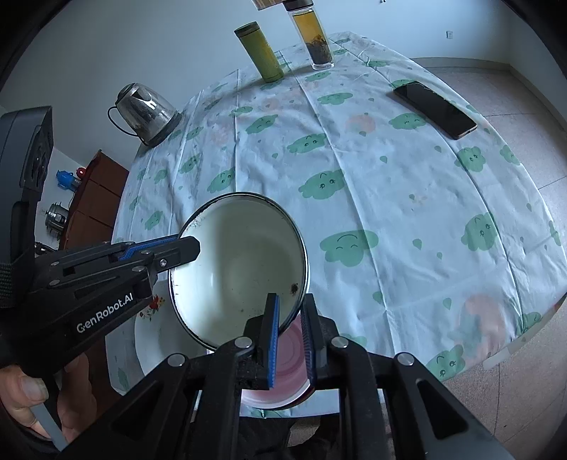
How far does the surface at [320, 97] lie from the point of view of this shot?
36.3 cm
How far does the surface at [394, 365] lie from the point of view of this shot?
6.2 cm
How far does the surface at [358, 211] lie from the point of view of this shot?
25.9 cm
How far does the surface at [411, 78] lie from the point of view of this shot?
30.1 cm
